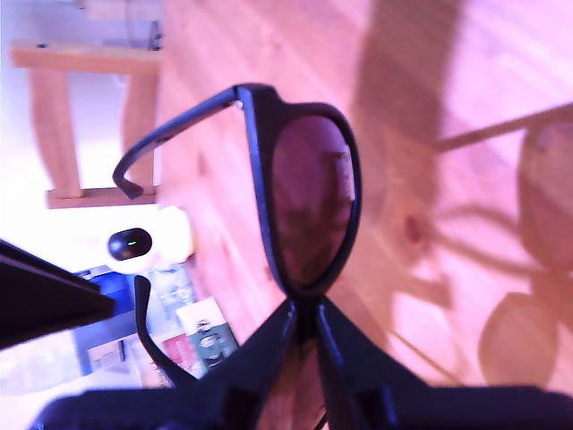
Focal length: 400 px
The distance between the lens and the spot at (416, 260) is 23 centimetres.
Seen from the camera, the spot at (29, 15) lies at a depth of 121 centimetres.
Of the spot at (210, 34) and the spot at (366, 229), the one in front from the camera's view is the spot at (366, 229).
